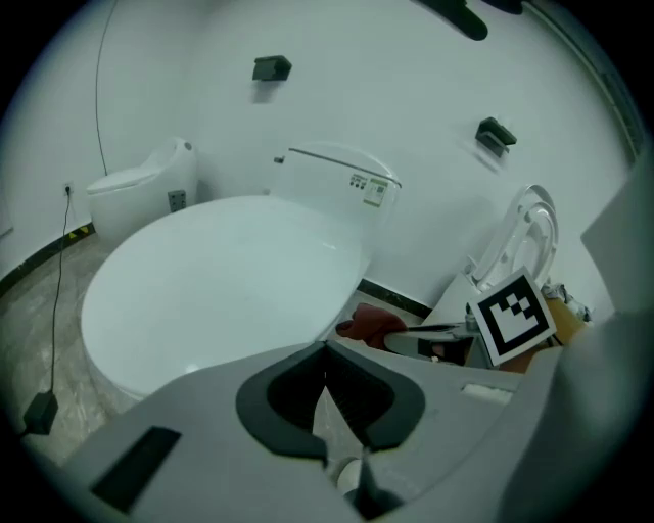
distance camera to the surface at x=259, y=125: 67 cm.
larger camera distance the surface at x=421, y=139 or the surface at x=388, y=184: The surface at x=421, y=139.
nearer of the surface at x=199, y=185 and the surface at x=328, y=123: The surface at x=328, y=123.
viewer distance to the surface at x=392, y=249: 79 cm.
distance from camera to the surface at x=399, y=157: 60 cm.
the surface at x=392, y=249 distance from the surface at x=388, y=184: 48 cm.
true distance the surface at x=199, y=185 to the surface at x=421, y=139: 148 cm.
